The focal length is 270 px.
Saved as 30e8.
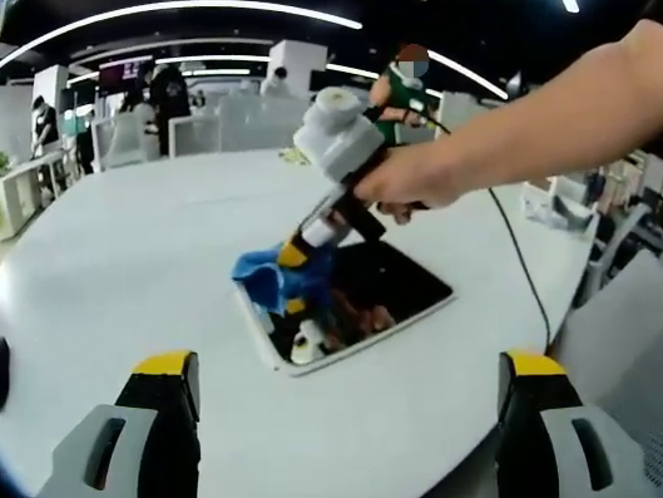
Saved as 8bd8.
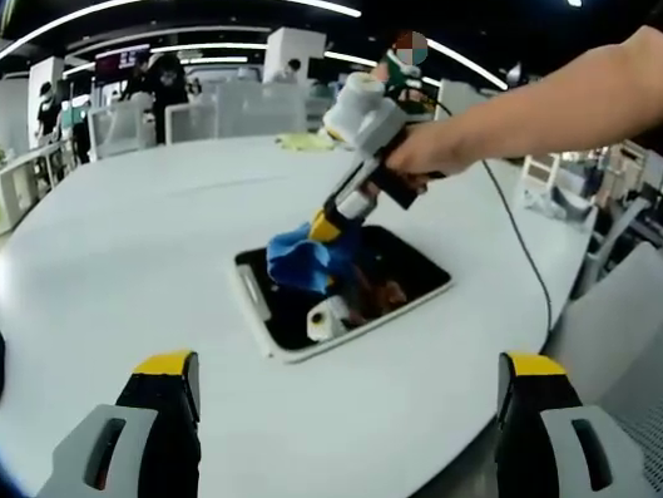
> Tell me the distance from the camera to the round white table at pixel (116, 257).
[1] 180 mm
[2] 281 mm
2
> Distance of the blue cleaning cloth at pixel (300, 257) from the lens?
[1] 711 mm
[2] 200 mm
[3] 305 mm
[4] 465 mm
3
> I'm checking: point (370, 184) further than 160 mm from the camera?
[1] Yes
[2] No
1
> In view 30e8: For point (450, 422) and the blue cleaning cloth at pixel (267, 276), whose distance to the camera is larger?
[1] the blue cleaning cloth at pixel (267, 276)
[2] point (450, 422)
1
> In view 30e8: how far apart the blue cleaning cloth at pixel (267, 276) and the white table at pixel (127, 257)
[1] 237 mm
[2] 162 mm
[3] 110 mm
1
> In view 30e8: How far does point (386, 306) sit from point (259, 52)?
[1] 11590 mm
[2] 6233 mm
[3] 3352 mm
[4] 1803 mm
2
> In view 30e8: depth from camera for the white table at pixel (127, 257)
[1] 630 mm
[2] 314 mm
2
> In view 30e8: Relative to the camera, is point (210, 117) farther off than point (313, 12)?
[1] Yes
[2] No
2
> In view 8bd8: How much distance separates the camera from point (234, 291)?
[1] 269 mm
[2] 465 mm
1
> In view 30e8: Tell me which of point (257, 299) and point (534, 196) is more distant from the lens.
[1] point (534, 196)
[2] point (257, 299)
1
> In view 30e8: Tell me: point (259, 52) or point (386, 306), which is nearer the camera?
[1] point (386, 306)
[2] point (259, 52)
1
